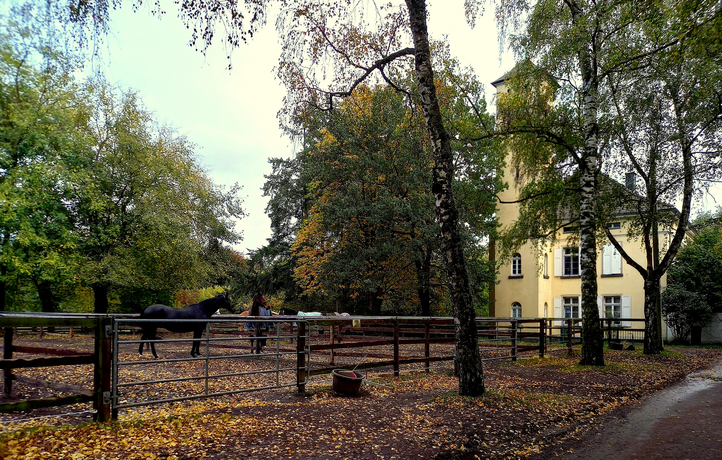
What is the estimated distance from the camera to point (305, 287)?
29109 millimetres

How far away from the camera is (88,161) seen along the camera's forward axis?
20938 mm

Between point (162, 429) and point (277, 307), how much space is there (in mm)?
29083

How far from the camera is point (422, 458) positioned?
4801 millimetres

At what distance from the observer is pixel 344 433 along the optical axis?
18.0 feet

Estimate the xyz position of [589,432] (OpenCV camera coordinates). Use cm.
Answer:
(315, 279, 624)

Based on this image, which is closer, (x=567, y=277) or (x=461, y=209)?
(x=461, y=209)

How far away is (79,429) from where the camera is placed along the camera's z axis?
491 cm

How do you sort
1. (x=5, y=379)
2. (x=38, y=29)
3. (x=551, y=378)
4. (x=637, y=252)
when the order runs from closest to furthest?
(x=38, y=29) < (x=5, y=379) < (x=551, y=378) < (x=637, y=252)

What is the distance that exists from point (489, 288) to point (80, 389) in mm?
26352

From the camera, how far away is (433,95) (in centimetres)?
805

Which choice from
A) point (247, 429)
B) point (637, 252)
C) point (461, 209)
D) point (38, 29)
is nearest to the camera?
point (38, 29)

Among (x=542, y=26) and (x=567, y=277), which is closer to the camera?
(x=542, y=26)

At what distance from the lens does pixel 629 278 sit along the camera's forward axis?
91.9ft

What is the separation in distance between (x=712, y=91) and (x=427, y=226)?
497 inches

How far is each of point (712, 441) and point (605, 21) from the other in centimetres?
992

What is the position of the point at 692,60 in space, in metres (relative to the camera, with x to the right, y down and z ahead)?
(8.49, -4.34, 11.59)

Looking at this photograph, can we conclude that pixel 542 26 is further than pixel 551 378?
Yes

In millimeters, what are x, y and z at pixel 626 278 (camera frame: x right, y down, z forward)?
(16508, 3032, 28109)

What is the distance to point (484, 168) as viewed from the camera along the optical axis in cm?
2502

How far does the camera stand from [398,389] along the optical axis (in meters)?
8.52

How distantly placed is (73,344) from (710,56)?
18.4m

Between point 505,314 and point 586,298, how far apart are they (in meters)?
17.7
